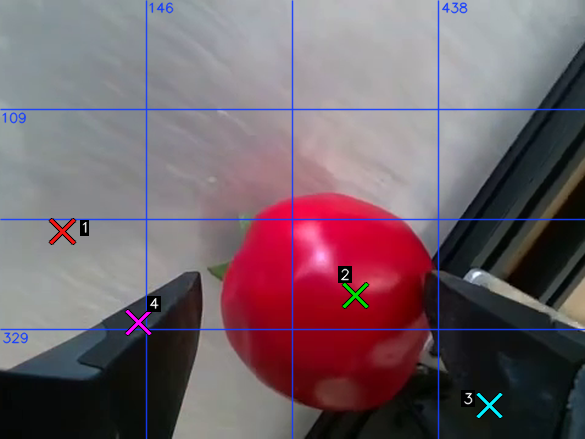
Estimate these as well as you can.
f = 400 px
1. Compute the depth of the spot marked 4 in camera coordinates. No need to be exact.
7 cm
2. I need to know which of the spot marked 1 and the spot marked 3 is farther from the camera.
the spot marked 1
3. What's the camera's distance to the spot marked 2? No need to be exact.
11 cm
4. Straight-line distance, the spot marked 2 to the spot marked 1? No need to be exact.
10 cm
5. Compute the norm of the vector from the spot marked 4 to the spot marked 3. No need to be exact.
7 cm
